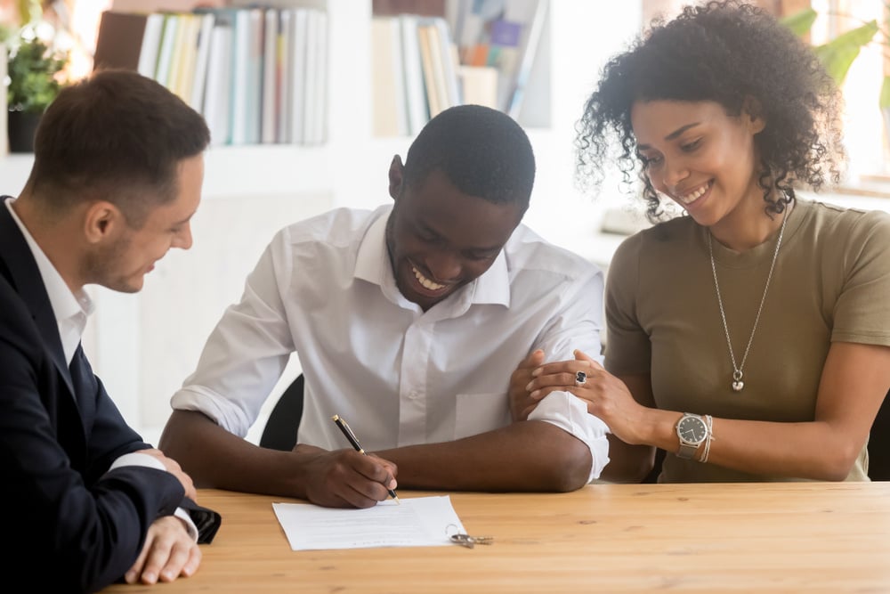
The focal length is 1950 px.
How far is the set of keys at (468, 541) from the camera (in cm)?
231.5
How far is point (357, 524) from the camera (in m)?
2.364
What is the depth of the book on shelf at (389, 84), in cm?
399.0
